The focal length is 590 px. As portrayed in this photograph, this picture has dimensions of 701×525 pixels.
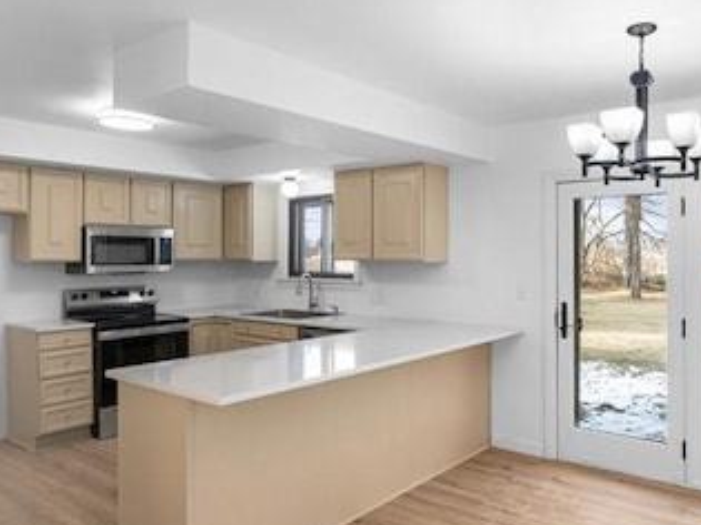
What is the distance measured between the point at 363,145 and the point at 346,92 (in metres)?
0.59

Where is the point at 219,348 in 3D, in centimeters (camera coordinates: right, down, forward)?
(-116, 79, 581)

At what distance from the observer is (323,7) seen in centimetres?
235

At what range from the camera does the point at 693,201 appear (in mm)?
3347

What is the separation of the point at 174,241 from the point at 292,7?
153 inches

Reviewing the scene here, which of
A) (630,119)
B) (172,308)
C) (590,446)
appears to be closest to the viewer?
(630,119)

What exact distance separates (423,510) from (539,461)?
1117mm

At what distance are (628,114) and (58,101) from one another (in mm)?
3490

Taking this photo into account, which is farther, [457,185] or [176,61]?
[457,185]

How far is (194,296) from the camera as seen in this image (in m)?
6.55

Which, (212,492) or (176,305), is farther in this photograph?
(176,305)

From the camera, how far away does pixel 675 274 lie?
343cm

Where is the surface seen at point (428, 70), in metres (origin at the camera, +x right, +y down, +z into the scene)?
(0.43, -1.01, 3.07)

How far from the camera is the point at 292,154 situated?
5.33 metres

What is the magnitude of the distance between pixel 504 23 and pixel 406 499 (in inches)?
106

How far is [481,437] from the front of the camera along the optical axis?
4.35 meters

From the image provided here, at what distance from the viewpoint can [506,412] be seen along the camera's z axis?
433 centimetres

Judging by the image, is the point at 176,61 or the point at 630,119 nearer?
the point at 630,119

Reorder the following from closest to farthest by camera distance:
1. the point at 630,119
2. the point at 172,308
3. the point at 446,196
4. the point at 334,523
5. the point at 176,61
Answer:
the point at 630,119, the point at 176,61, the point at 334,523, the point at 446,196, the point at 172,308

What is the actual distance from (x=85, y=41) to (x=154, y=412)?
1699mm

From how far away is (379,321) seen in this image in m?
4.93

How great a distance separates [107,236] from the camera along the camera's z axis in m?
5.45

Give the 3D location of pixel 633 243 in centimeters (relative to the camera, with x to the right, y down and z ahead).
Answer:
(187, -12, 365)
